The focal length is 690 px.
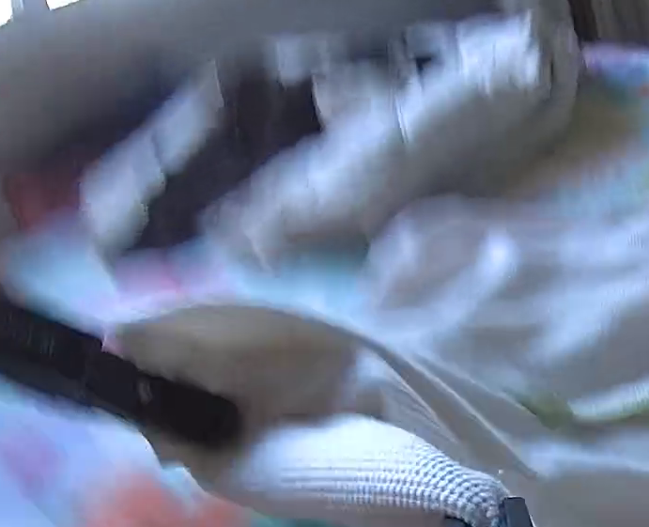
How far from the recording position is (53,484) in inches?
16.37

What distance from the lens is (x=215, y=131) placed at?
2.655 feet

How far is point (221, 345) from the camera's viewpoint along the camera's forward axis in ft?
0.623

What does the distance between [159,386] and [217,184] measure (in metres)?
0.592

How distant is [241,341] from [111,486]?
24.9 cm

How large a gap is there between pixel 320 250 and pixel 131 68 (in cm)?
84.4

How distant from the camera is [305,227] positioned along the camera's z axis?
58.3 centimetres

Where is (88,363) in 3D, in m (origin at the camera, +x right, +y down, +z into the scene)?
(-0.072, 0.028, 0.203)

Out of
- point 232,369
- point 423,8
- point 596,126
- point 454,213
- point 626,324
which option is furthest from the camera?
point 423,8

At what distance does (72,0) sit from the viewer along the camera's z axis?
1.178m

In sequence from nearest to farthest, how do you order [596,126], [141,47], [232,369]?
[232,369]
[596,126]
[141,47]

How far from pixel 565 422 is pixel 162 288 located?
413 millimetres

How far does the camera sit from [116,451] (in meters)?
0.414

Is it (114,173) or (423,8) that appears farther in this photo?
(423,8)

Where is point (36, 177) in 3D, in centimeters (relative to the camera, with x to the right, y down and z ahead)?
(-42.5, -13.3, 96.1)

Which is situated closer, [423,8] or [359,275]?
[359,275]

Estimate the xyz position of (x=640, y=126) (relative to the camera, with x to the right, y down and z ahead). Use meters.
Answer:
(0.318, -0.150, 0.664)

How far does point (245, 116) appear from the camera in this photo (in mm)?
802

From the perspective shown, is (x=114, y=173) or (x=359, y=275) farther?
(x=114, y=173)

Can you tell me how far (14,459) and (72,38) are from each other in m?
0.939

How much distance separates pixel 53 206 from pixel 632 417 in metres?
0.848

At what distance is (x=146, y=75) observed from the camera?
3.644ft

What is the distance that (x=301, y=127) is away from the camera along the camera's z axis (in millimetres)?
750
